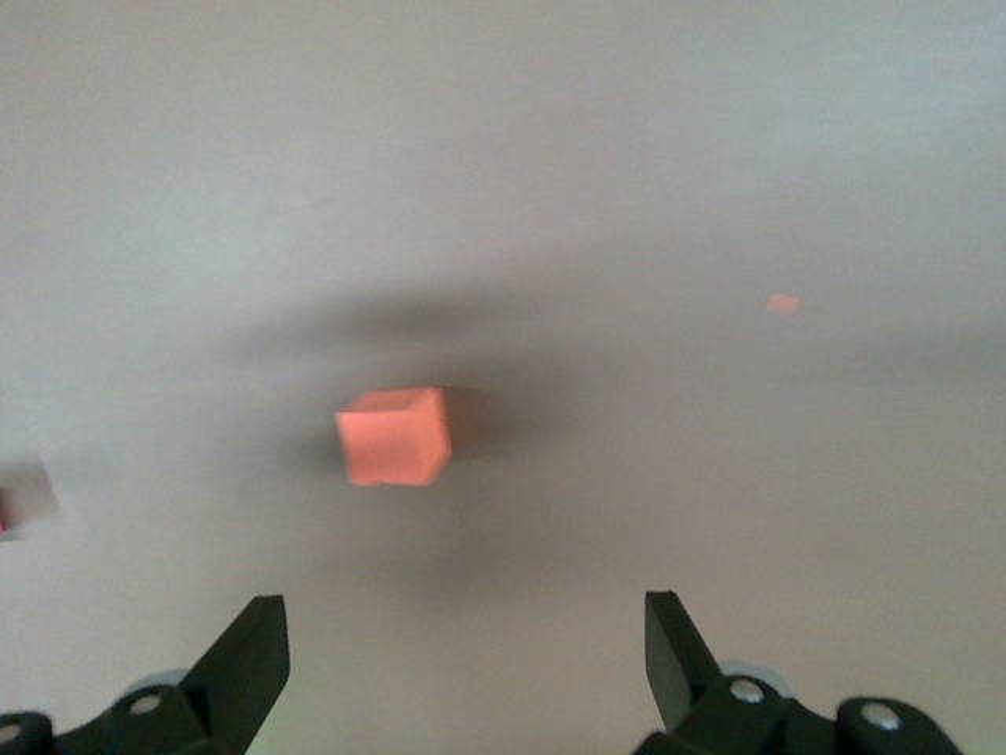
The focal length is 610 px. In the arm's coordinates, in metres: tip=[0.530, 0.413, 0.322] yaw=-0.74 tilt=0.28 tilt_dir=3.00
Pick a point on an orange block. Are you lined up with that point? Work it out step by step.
Orange block: at (392, 438)
Going straight down, the gripper lands at: (586, 346)
Gap right in the picture ≈ -0.125 m
Gap up in the picture ≈ -0.052 m
Picture right, in the arm's axes = (cos(yaw), sin(yaw)) = (cos(-0.74), sin(-0.74)) = (0.738, -0.674)
Picture up, in the arm's axes = (-sin(yaw), cos(yaw)) = (0.674, 0.738)
Move = gap right × picture right + gap up × picture up = -0.125 × (0.738, -0.674) + (-0.052) × (0.674, 0.738) = (-0.127, 0.046) m
New position = tip + move = (0.530, 0.413) + (-0.127, 0.046) = (0.403, 0.459) m
Length of the move = √((-0.127)² + 0.046²) = 0.135 m
Lined up (within 0.02 m)? 0.135 ≥ 0.02, so no
